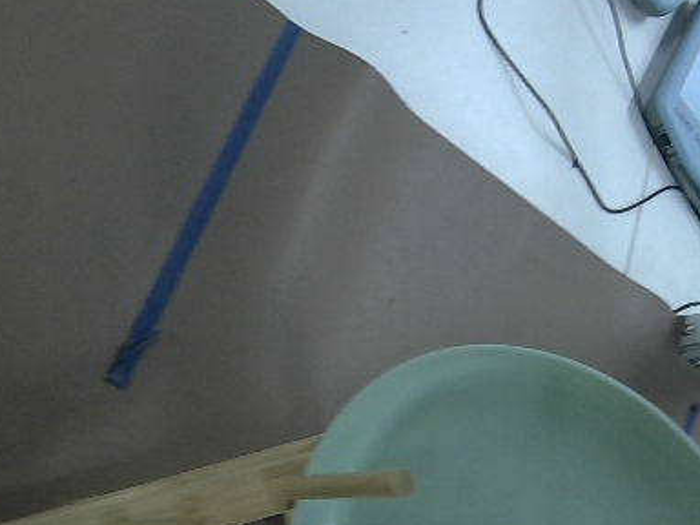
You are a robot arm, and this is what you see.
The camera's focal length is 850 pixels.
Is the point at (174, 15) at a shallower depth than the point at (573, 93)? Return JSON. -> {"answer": true}
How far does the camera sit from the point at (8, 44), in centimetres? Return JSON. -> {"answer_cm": 39.4}
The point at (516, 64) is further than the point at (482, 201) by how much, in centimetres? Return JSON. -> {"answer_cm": 20.1}
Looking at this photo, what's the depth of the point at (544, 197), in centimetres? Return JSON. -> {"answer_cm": 71.0}
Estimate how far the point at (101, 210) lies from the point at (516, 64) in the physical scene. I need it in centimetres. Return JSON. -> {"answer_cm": 44.0}
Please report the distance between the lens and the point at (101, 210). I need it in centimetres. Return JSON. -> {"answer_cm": 39.9}
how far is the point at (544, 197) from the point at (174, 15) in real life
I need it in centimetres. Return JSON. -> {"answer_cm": 37.6}
